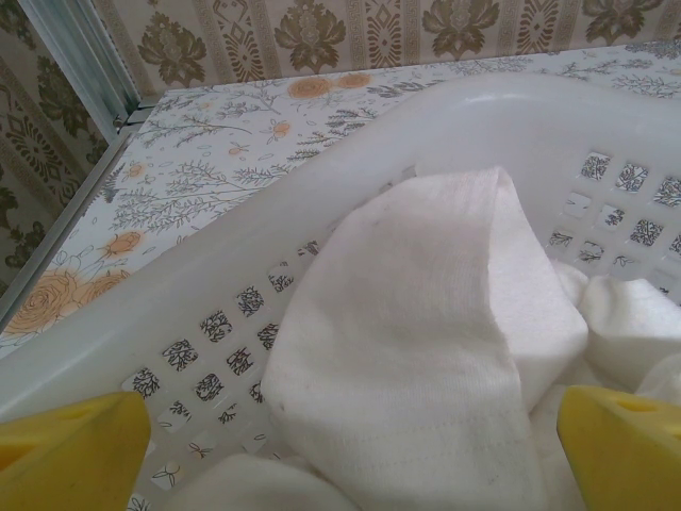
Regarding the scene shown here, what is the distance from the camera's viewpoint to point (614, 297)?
0.127m

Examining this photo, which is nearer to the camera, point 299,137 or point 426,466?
point 426,466

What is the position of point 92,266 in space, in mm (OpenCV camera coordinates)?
(-155, 6, 253)

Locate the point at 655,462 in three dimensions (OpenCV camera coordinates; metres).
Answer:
(0.050, 0.033, 0.065)

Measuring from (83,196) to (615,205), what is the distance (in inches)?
15.02

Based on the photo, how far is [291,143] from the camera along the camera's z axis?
316mm

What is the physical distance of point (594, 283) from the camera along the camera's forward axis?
134mm

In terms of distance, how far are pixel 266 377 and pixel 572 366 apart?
97 millimetres

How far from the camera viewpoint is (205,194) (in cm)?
28.7

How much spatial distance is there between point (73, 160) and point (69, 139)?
0.74 inches

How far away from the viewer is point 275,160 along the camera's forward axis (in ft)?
0.998

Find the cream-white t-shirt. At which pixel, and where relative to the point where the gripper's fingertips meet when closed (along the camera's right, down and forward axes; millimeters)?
(426,320), offset (17, -19, 2)

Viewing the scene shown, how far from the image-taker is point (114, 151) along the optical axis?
1.203ft

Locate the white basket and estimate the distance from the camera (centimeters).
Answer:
[213, 309], 10.1 centimeters

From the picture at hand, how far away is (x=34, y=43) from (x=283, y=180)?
0.392 m

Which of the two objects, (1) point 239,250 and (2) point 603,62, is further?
(2) point 603,62

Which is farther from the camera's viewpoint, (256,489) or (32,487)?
(256,489)

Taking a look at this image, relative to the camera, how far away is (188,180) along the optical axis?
0.990ft

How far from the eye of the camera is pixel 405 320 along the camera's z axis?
0.320 feet
